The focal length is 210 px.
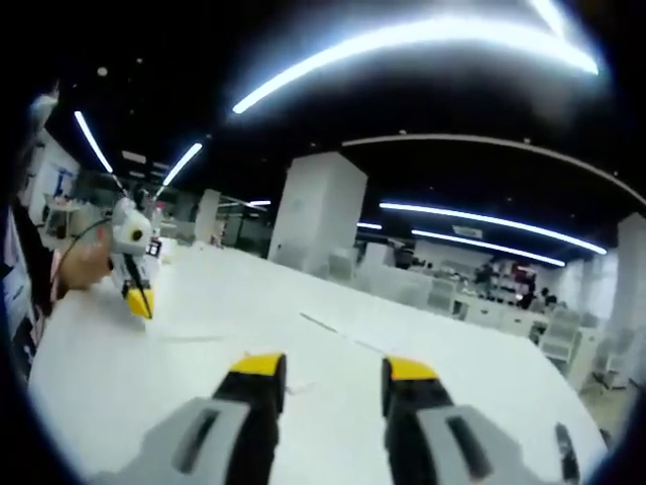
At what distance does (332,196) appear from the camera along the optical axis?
10.834 ft

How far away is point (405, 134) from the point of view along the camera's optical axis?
241.9 cm

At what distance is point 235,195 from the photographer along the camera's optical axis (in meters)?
4.792

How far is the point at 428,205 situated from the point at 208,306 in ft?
15.474

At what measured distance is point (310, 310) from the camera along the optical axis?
0.562 m

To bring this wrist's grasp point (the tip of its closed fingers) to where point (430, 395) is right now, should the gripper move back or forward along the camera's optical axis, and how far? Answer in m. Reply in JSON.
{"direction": "back", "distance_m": 0.065}

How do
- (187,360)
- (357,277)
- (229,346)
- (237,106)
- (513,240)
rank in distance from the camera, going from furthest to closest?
1. (513,240)
2. (237,106)
3. (357,277)
4. (229,346)
5. (187,360)

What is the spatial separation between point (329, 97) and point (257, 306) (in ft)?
8.799

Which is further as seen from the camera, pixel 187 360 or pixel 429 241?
pixel 429 241

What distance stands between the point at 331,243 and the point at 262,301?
9.533 feet

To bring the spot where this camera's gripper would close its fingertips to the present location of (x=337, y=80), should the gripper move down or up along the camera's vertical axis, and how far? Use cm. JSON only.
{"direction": "up", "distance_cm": 205.8}

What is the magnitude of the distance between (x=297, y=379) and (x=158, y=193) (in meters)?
5.956

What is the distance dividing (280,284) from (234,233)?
4.597 m

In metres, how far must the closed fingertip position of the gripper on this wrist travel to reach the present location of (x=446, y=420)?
0.088

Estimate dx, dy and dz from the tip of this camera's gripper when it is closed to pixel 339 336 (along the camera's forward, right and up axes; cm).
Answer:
(29.2, 0.8, -11.4)

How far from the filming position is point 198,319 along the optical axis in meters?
0.323

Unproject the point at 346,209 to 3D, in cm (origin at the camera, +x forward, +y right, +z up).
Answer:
(359.5, 28.1, 79.2)

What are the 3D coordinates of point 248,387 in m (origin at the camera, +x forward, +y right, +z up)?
(0.071, -0.034, -0.055)

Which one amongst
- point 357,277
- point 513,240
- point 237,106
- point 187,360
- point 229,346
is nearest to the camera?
point 187,360

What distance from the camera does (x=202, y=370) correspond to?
0.196 meters

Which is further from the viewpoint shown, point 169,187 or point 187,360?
point 169,187

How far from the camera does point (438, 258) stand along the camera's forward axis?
4306 mm

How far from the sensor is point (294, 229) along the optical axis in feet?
11.098

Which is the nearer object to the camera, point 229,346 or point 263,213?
point 229,346

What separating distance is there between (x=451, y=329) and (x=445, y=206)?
4.275 metres

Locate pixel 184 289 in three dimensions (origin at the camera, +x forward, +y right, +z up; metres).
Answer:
(0.448, -0.376, -0.087)

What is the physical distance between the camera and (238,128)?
2.917 meters
